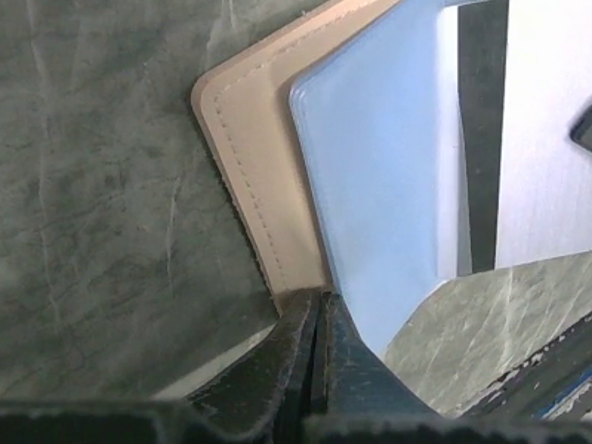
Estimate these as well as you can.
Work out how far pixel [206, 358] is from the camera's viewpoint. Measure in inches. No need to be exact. roughly 6 in
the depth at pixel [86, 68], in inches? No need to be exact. roughly 4 in
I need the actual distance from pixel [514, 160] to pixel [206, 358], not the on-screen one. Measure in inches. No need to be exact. roughly 4 in
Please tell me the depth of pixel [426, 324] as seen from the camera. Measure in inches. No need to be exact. roughly 8 in
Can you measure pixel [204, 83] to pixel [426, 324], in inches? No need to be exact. roughly 5 in
